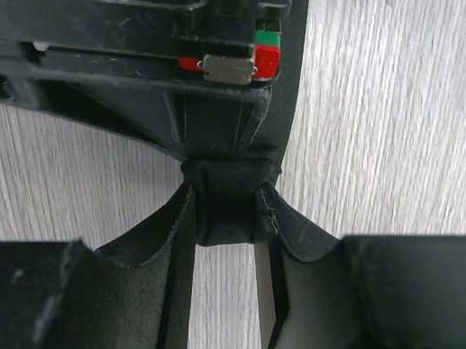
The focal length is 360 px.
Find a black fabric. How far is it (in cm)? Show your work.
Position in the image: (226, 185)
Endpoints: (230, 160), (231, 243)
Size in pixels = sqrt((231 - 230)**2 + (243 - 160)**2) = 83 px
Actual size ~ 3.3 cm
Distance = focal length * actual size / size in pixels = 360 * 3.3 / 83 = 14.3 cm
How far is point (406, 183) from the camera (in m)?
0.171
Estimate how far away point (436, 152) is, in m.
0.166
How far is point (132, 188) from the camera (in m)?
0.168
